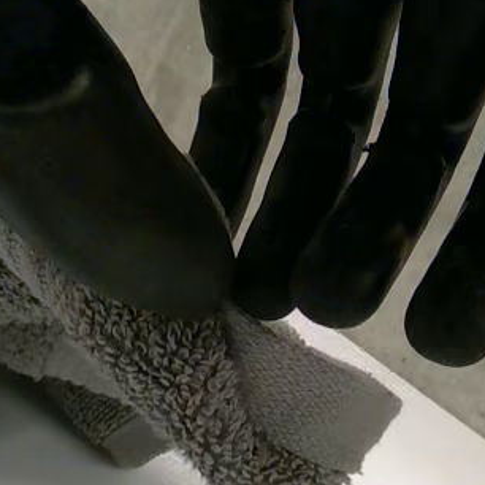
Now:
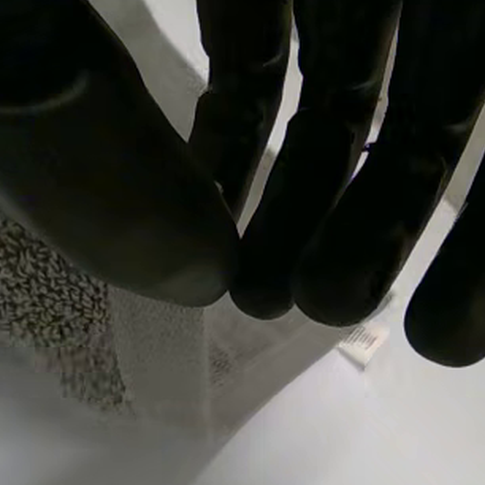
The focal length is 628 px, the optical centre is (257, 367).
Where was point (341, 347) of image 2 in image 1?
hidden
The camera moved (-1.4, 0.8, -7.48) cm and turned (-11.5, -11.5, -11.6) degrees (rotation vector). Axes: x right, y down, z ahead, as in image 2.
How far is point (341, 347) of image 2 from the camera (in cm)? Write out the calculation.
In image 1: hidden, so can't triangulate
Depth ≈ 38.8 cm
